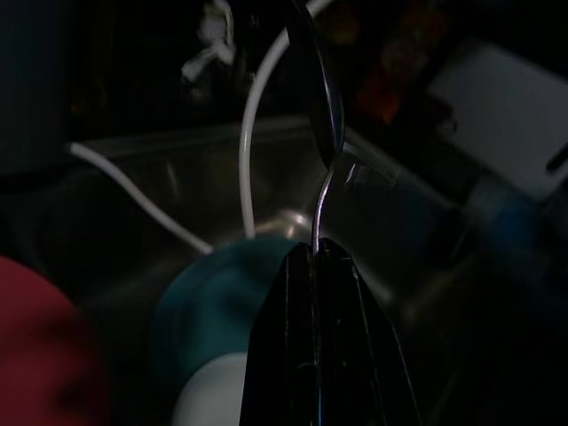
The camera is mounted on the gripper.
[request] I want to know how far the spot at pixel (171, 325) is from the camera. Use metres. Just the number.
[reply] 0.340
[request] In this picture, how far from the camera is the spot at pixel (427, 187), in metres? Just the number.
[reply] 0.566
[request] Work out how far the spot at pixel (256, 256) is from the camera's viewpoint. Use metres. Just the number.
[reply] 0.369
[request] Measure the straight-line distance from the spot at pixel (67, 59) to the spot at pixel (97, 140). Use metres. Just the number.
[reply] 0.103
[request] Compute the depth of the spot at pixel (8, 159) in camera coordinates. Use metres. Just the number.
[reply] 0.260
